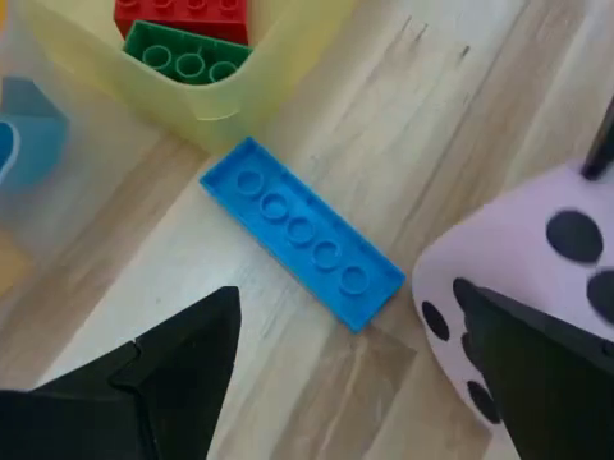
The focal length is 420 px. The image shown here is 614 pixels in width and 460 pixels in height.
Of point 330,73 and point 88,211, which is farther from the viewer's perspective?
point 330,73

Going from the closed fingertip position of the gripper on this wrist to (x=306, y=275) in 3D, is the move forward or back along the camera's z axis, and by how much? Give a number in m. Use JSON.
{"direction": "forward", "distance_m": 0.074}

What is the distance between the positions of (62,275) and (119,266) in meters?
0.025

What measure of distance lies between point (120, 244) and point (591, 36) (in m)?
0.282

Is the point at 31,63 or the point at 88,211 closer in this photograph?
the point at 31,63

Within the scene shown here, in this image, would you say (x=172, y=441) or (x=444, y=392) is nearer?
(x=172, y=441)

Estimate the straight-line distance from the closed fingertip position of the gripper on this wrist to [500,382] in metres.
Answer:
0.037

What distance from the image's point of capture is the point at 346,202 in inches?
7.90

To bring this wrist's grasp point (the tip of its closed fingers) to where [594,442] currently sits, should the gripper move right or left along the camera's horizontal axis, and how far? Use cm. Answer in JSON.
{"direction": "right", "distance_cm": 3.1}

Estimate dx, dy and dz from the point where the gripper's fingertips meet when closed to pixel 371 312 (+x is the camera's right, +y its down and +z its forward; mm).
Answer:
(14, 16, 70)

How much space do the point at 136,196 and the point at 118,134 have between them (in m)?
0.035

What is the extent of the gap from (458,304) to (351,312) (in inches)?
2.07

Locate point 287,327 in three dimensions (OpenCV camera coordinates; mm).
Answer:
(-9, 43, 182)

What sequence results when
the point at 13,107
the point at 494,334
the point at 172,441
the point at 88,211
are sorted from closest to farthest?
the point at 172,441
the point at 494,334
the point at 13,107
the point at 88,211

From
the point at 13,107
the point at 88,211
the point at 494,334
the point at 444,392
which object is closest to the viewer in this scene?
the point at 494,334

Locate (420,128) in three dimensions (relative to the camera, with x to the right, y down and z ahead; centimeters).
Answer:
(5.9, -5.3, 21.4)

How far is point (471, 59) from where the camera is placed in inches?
8.96

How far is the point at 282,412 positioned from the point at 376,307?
5.9 cm

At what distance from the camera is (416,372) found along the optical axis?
17.8 centimetres

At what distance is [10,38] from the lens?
0.432ft

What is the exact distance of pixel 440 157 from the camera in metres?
0.209

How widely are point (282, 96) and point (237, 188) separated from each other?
0.178 feet

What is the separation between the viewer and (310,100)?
21.7 cm

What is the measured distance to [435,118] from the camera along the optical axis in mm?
216

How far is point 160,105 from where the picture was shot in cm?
17.4

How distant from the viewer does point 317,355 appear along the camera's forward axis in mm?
179

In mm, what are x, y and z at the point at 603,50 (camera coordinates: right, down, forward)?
(172, -104, 232)
